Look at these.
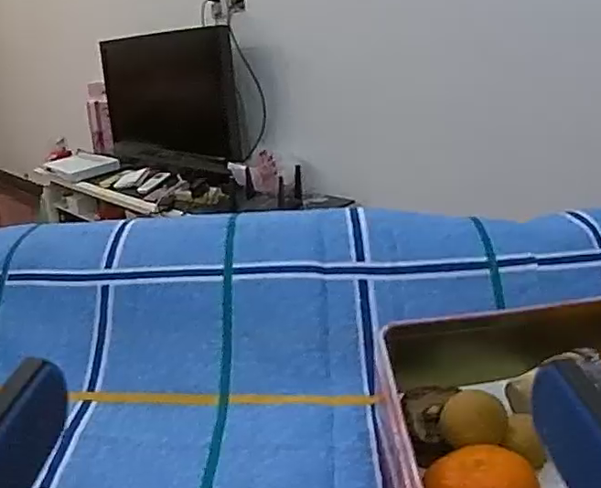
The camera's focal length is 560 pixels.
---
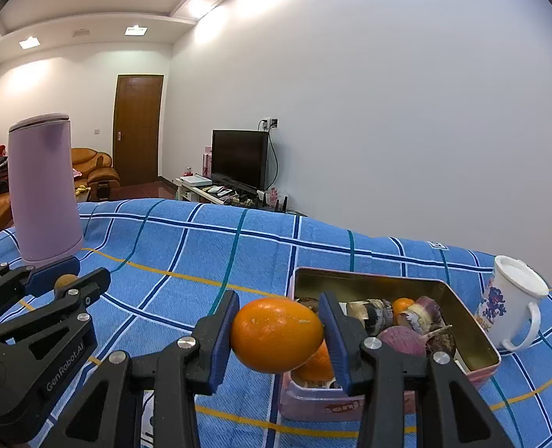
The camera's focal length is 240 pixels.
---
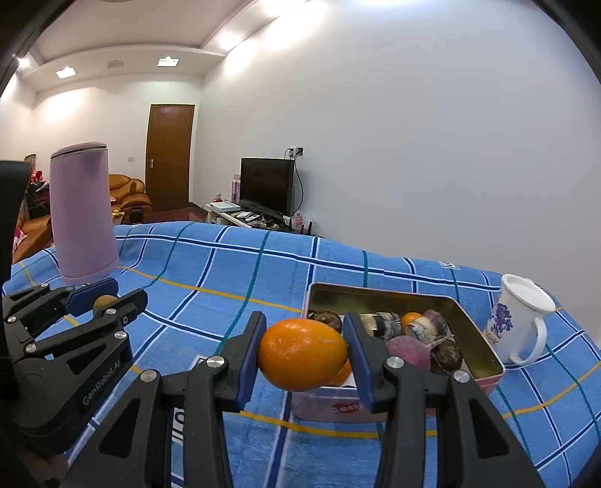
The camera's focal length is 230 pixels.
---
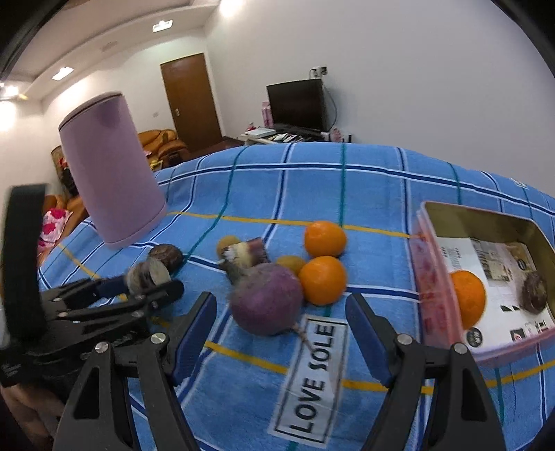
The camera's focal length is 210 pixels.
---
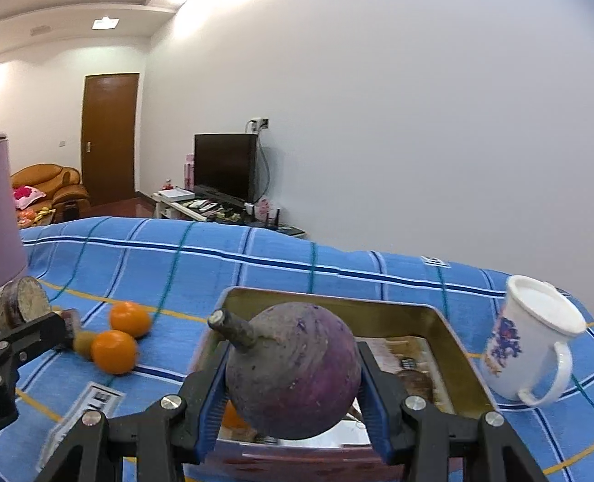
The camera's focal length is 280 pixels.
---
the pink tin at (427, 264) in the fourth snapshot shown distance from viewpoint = 5.6 in
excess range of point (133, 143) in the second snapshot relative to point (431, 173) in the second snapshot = 103.8 in
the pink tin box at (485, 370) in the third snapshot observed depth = 6.5 in
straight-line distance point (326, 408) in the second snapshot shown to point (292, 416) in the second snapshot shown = 1.0 in
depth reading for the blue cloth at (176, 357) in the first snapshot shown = 12.1 in
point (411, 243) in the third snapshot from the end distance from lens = 48.0 in
